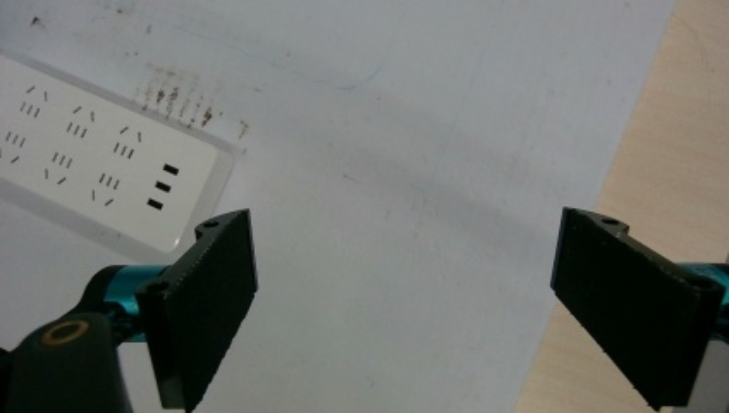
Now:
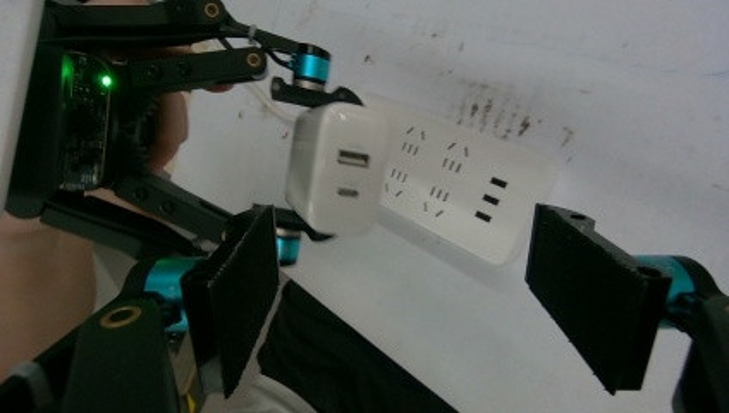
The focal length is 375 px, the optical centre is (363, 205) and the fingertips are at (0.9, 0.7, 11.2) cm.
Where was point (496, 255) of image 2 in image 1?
[166, 243]
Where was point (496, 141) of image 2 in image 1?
[170, 129]
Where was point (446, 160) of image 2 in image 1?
[117, 145]
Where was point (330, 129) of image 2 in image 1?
out of view
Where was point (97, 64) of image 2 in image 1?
out of view
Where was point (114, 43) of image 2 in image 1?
out of view
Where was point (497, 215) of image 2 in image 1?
[169, 203]
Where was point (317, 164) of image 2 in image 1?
out of view
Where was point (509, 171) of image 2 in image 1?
[182, 158]
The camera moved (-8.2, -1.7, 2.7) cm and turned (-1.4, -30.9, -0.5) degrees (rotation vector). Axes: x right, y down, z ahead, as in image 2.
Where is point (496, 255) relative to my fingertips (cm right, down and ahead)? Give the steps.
Same point in image 1: (166, 243)
Lens distortion: small
With the camera's turn undone = (166, 243) rotated by (1.4, 30.9, 0.5) degrees = (384, 229)
Shift in x = 384 - 496 = -112 px
Pixels from centre = 384 - 363 = 21 px
Depth = (focal length * move right - pixels from centre * move ahead) / shift = (375 * (-8.2) - 21 * 2.7) / (-112) = (-3075 - 56.7) / (-112) = -3131.7 / (-112) = 28.0 cm
Right of the camera = (x - centre x) * depth / focal length = (496 - 363) * 28.0 / 375 = 9.9 cm
Down from the camera = (y - centre y) * depth / focal length = (255 - 205) * 28.0 / 375 = 3.7 cm
From the fingertips = (right, down, depth) - fingertips = (9.9, 3.7, 28.0) - (0.9, 0.7, 11.2) = (9.0, 3.0, 16.8) cm
If I closed now, would that point be between the fingertips? no
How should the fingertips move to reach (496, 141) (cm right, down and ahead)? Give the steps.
Same point in image 1: (170, 129)
Lens distortion: small
With the camera's turn undone = (170, 129) rotated by (1.4, 30.9, 0.5) degrees = (387, 127)
Shift in x = 387 - 496 = -109 px
Pixels from centre = 387 - 363 = 24 px
Depth = (focal length * move right - pixels from centre * move ahead) / shift = (375 * (-8.2) - 24 * 2.7) / (-109) = (-3075 - 64.8) / (-109) = -3139.8 / (-109) = 28.8 cm
Right of the camera = (x - centre x) * depth / focal length = (496 - 363) * 28.8 / 375 = 10.2 cm
Down from the camera = (y - centre y) * depth / focal length = (141 - 205) * 28.8 / 375 = -4.9 cm
From the fingertips = (right, down, depth) - fingertips = (10.2, -4.9, 28.8) - (0.9, 0.7, 11.2) = (9.3, -5.6, 17.6) cm
If I closed now, would that point be between the fingertips? no
